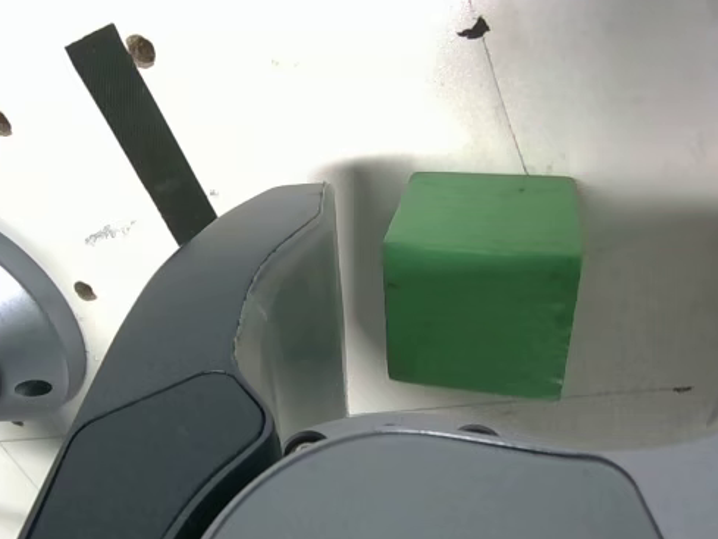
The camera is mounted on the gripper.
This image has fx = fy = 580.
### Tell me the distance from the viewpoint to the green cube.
0.118 metres

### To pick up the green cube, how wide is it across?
0.039 metres

